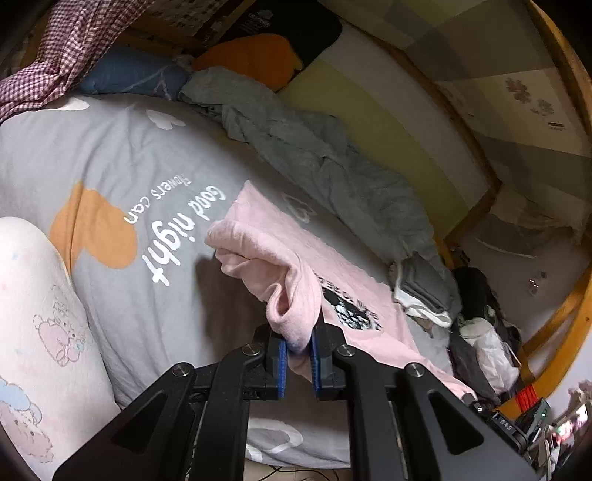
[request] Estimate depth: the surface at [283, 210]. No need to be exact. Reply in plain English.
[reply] The camera is separated from the surface at [283, 210] by 507 millimetres.
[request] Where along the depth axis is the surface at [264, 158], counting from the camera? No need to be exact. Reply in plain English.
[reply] The camera sees the surface at [264, 158] at a depth of 709 millimetres.
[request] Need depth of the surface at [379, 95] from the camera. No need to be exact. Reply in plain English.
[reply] Measured from the camera, the surface at [379, 95] is 985 millimetres away.
